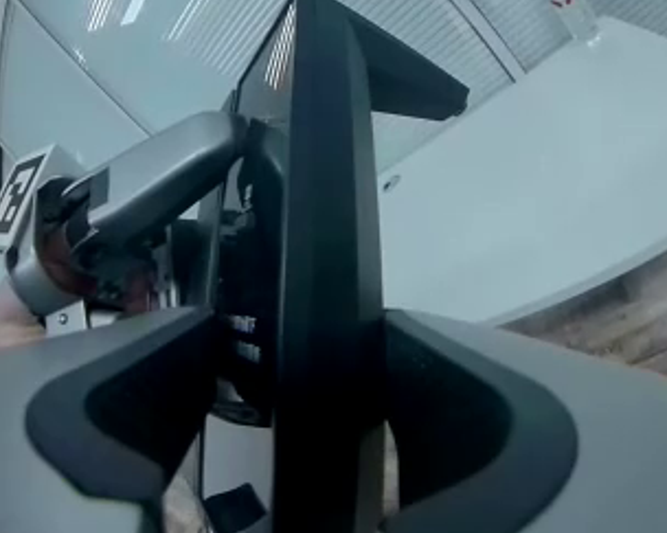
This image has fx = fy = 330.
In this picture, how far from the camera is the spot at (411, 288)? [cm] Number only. 61.8
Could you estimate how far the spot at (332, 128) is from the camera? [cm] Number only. 10.4
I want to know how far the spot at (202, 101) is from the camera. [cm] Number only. 96.3
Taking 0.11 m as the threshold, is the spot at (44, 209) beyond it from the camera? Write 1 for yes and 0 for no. 1
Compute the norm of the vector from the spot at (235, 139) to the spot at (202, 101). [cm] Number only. 106.0
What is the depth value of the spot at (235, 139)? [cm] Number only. 11.5
